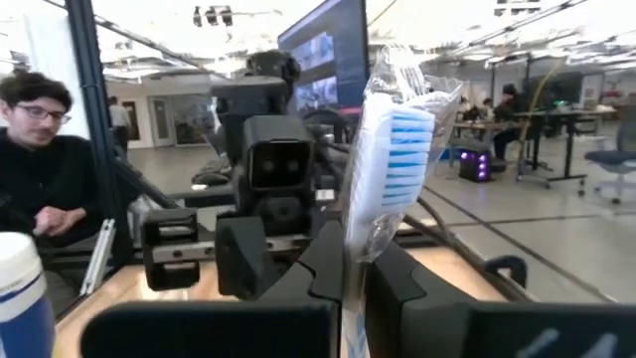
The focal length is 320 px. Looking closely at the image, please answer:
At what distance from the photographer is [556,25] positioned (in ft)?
14.677

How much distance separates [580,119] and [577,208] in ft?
4.704

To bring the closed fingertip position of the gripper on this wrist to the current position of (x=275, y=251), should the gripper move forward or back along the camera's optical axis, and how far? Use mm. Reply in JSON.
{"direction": "forward", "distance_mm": 122}

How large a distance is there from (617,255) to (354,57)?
269.6 cm

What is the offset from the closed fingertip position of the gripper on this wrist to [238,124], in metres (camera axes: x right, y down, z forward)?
(-0.078, -0.065, 0.161)

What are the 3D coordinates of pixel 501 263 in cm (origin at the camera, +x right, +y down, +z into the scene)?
(32.6, 14.8, 57.0)

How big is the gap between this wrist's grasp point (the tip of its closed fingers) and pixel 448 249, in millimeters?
667

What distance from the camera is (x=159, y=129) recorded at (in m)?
4.602

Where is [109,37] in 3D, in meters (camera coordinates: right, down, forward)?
(-2.786, -1.907, 4.271)

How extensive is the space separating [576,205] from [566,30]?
103.36 inches

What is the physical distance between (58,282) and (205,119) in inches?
171.56

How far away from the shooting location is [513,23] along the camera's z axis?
4.633m

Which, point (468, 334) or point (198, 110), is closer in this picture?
point (468, 334)

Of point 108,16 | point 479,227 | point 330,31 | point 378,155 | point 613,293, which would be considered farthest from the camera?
point 108,16

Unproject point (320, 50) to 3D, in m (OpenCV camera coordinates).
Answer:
(0.008, -0.461, 1.144)

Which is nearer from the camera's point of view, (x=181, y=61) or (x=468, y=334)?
(x=468, y=334)

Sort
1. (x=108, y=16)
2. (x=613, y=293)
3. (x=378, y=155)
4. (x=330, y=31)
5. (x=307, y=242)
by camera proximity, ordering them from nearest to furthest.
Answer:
(x=378, y=155) → (x=307, y=242) → (x=330, y=31) → (x=613, y=293) → (x=108, y=16)

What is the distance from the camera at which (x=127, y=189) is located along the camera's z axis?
2.207 feet

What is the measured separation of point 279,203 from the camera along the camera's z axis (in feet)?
0.763

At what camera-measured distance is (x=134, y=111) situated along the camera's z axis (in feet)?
14.740

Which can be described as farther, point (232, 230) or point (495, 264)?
point (495, 264)

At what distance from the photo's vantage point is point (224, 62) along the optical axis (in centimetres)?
455.4

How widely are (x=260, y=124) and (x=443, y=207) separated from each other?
12.183 ft

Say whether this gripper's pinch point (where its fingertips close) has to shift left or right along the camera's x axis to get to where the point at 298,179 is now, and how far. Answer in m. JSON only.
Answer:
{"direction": "left", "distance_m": 0.025}

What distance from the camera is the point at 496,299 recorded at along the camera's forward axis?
513mm

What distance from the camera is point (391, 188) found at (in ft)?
0.250

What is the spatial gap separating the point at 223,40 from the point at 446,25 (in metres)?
3.224
